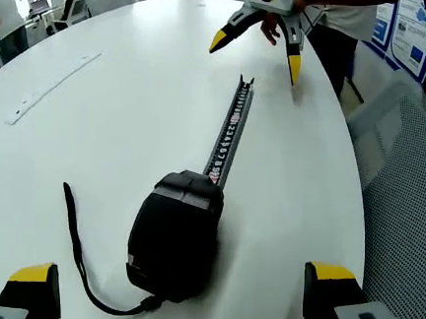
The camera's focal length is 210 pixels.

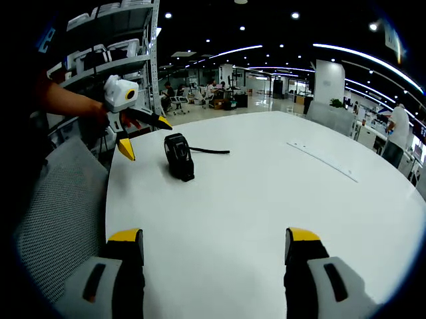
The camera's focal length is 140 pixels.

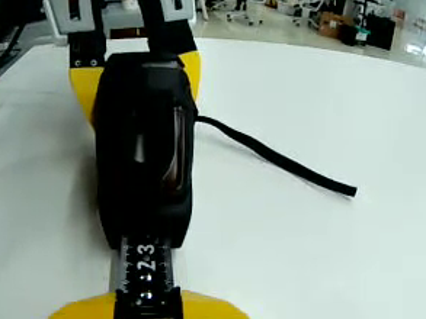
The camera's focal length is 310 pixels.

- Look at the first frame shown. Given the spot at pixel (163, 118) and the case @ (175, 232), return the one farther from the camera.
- The spot at pixel (163, 118)
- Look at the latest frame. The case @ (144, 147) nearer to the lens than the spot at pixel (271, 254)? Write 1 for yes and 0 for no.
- 1
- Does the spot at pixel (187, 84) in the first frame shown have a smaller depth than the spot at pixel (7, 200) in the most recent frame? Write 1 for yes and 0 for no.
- 0
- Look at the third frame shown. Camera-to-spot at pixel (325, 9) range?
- 4392 millimeters
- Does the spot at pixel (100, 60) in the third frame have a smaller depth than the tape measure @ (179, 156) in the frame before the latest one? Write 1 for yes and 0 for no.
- 1
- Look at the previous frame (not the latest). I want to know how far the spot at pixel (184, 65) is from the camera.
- 4950 millimeters
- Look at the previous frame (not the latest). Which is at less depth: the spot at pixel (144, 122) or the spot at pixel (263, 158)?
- The spot at pixel (144, 122)
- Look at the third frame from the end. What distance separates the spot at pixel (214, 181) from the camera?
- 213 millimeters
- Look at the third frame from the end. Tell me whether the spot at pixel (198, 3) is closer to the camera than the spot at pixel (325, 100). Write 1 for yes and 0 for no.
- 0
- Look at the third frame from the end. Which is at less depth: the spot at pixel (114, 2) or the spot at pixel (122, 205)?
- The spot at pixel (122, 205)
